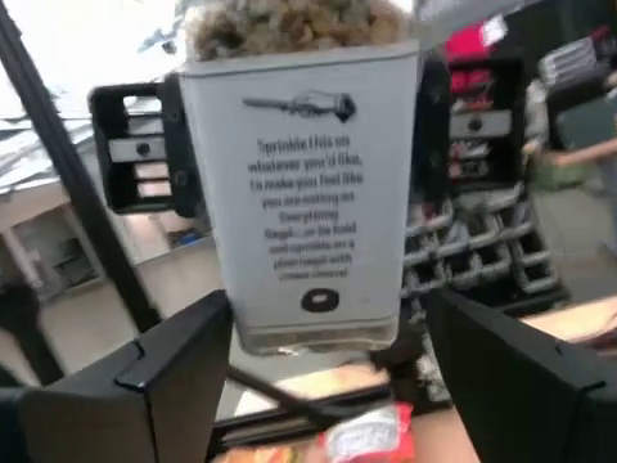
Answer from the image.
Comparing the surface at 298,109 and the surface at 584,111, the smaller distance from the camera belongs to the surface at 298,109.
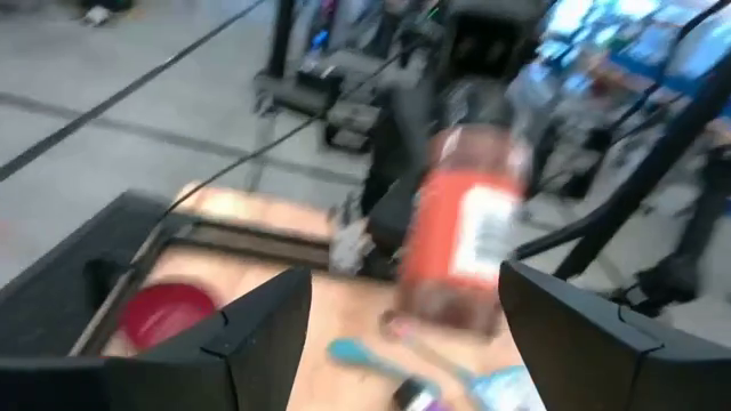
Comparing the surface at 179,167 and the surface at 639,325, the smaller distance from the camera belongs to the surface at 639,325.
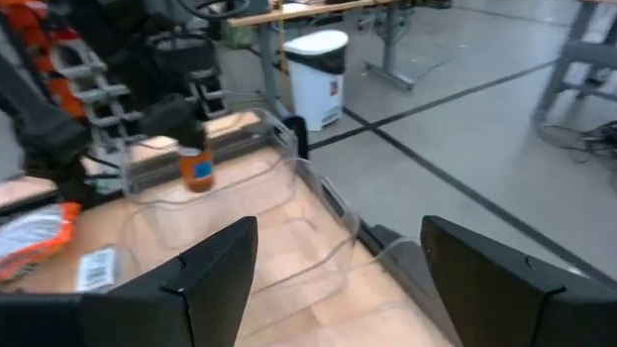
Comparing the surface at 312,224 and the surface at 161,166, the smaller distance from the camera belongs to the surface at 312,224.
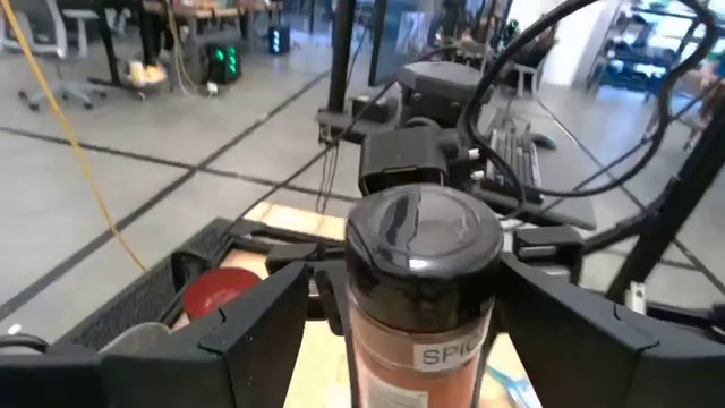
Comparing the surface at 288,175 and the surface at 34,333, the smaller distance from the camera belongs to the surface at 34,333.
